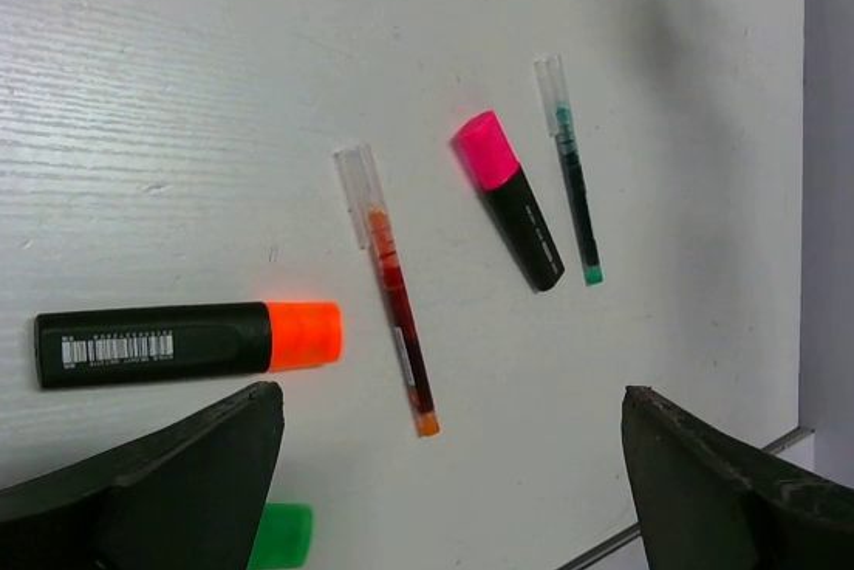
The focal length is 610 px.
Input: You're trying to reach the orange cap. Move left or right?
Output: I'd say left.
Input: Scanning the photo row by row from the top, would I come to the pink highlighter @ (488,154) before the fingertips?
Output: Yes.
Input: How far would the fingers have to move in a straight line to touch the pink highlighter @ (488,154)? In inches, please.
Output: roughly 7.6 in
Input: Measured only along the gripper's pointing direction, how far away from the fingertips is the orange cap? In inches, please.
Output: It's 2.7 in.
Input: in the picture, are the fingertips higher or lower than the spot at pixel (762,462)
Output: The fingertips are higher in the picture.
